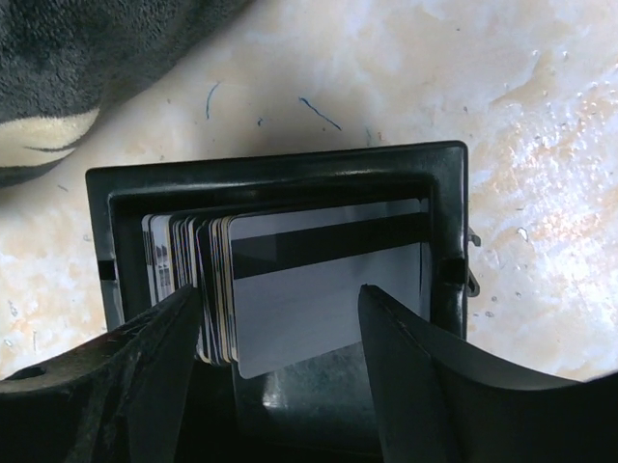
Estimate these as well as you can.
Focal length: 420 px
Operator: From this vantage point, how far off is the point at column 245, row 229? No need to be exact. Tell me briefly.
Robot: I'd say 122 mm.
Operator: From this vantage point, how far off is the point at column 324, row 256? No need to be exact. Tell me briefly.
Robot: I'd say 135 mm.
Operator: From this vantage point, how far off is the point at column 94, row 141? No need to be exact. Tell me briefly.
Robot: I'd say 220 mm.
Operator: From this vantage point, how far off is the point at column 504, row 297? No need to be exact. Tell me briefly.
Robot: I'd say 190 mm.
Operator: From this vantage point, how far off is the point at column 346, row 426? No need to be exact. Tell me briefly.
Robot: I'd say 216 mm.
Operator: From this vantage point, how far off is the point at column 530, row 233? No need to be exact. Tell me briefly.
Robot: I'd say 183 mm.
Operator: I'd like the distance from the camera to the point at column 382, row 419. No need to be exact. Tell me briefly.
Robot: Its depth is about 114 mm.
